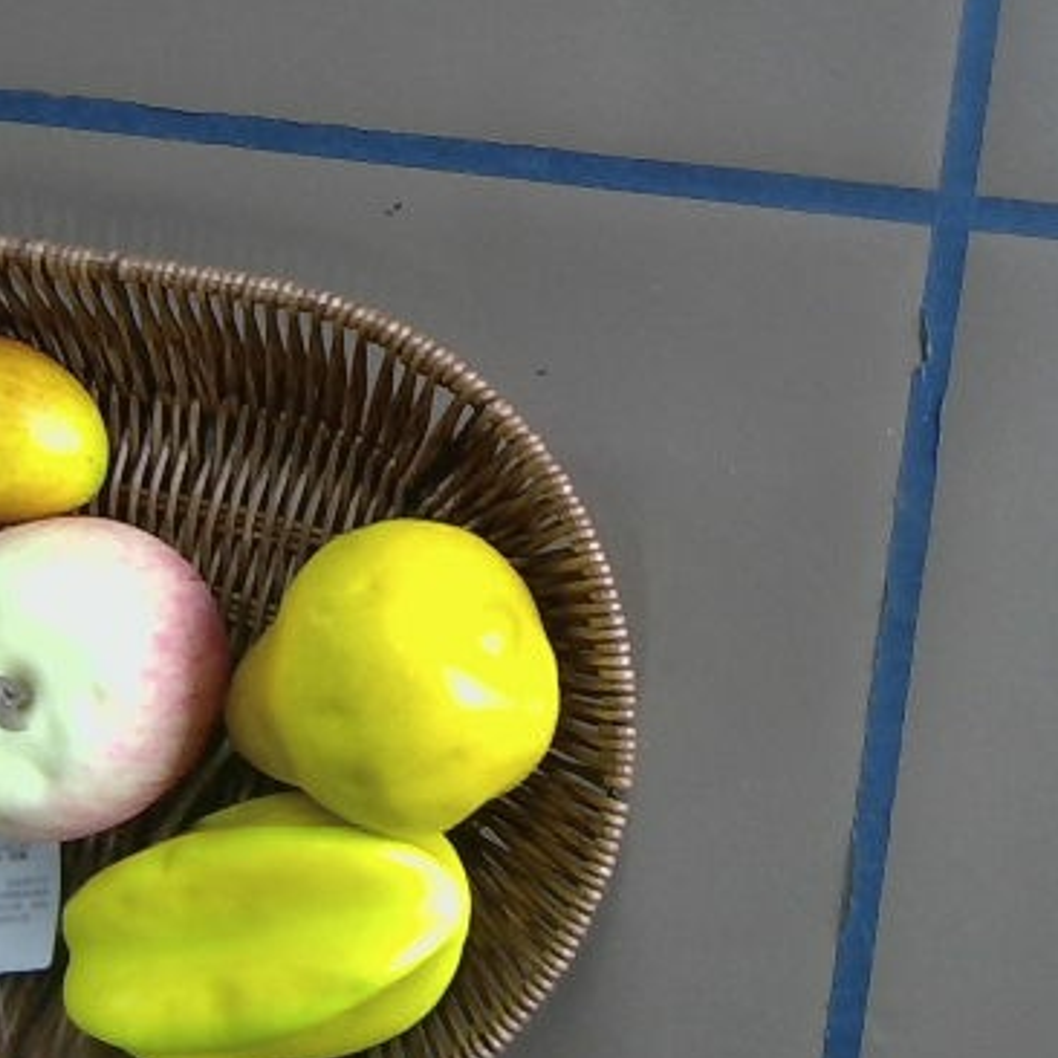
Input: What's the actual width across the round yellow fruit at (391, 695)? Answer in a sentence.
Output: The span of the round yellow fruit at (391, 695) from edge to edge is 7 cm.
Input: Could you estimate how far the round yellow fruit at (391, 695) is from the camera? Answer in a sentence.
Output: Seen from the camera, the round yellow fruit at (391, 695) lies at a depth of 30 cm.
